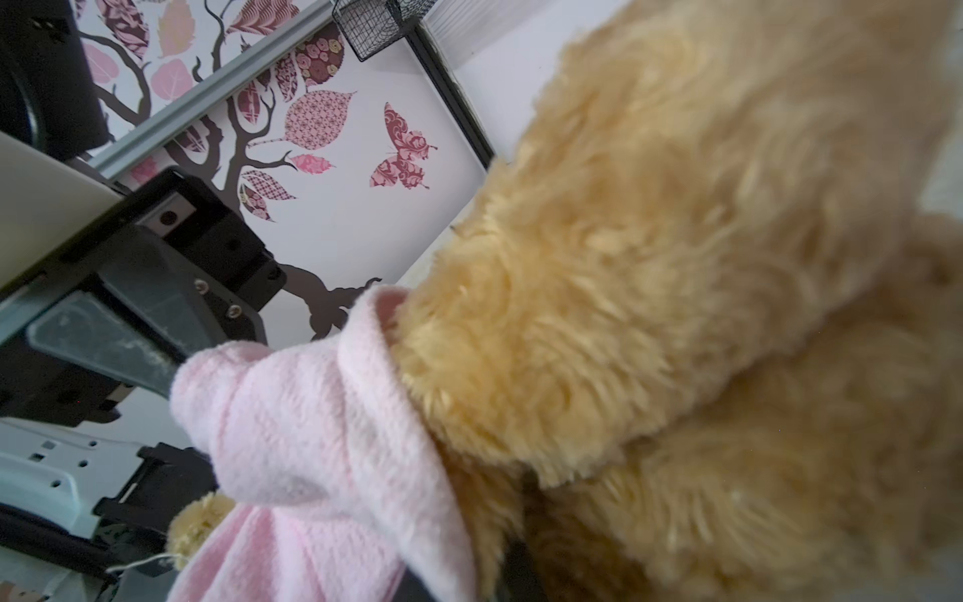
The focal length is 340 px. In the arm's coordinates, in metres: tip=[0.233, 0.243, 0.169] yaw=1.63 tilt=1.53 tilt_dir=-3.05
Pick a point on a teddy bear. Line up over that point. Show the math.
Teddy bear: pixel (673, 337)
Where the gripper would land: (463, 478)
Gap right in the picture ≈ 0.059 m
Gap up in the picture ≈ -0.018 m, ignoring height (the point only appears above the landing spot because of the viewpoint)
Picture right, in the arm's axes = (cos(yaw), sin(yaw)) = (cos(1.63), sin(1.63)) = (-0.059, 0.998)
Picture up, in the arm's axes = (-sin(yaw), cos(yaw)) = (-0.998, -0.059)
Move = gap right × picture right + gap up × picture up = 0.059 × (-0.059, 0.998) + (-0.018) × (-0.998, -0.059) = (0.014, 0.060) m
New position = tip + move = (0.233, 0.243) + (0.014, 0.060) = (0.247, 0.303) m
Length of the move = √(0.014² + 0.060²) = 0.062 m
Lined up before the move (within 0.02 m)? 0.062 ≥ 0.02, so no
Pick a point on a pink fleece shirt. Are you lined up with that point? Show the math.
Pink fleece shirt: pixel (302, 419)
Where the gripper would land: (463, 478)
Gap right in the picture ≈ -0.013 m
Gap up in the picture ≈ -0.005 m, ignoring height (the point only appears above the landing spot because of the viewpoint)
Picture right, in the arm's axes = (cos(yaw), sin(yaw)) = (cos(1.63), sin(1.63)) = (-0.059, 0.998)
Picture up, in the arm's axes = (-sin(yaw), cos(yaw)) = (-0.998, -0.059)
Move = gap right × picture right + gap up × picture up = -0.013 × (-0.059, 0.998) + (-0.005) × (-0.998, -0.059) = (0.006, -0.013) m
New position = tip + move = (0.233, 0.243) + (0.006, -0.013) = (0.239, 0.230) m
Length of the move = √(0.006² + (-0.013)²) = 0.014 m
Lined up (within 0.02 m)? 0.014 < 0.02, so yes
